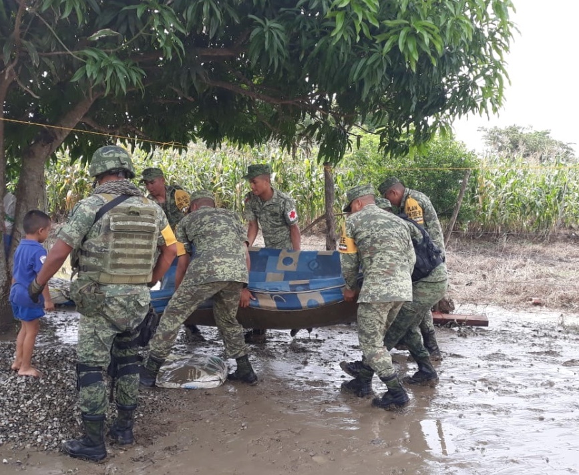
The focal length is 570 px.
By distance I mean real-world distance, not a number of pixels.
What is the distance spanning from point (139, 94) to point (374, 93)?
258 centimetres

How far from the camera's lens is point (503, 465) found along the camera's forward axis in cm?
336

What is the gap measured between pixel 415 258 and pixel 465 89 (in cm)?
171

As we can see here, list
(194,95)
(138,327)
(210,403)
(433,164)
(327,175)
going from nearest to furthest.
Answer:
(138,327) < (210,403) < (194,95) < (327,175) < (433,164)

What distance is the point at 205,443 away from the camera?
3584mm

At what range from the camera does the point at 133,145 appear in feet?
22.4

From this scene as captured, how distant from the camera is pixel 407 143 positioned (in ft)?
20.8

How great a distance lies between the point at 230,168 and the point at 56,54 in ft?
27.6

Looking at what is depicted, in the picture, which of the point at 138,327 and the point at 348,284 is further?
the point at 348,284

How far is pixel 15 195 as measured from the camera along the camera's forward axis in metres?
5.96

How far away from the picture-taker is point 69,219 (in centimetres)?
324

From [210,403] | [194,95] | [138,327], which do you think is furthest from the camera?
[194,95]

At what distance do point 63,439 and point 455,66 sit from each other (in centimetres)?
398

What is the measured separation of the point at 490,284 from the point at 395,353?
12.3 ft

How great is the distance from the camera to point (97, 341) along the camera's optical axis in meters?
3.30

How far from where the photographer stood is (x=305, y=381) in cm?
488

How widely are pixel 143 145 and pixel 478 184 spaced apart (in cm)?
771

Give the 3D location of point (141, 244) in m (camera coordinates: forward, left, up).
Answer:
(3.36, 0.87, -0.04)

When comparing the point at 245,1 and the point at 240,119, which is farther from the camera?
the point at 240,119

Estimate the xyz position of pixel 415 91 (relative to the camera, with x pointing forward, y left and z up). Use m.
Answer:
(4.84, -1.07, 1.23)

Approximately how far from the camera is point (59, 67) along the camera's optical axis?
430 cm

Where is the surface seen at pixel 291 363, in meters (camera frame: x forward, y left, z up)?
(5.41, -0.02, -1.19)

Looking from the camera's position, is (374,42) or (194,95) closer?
(374,42)
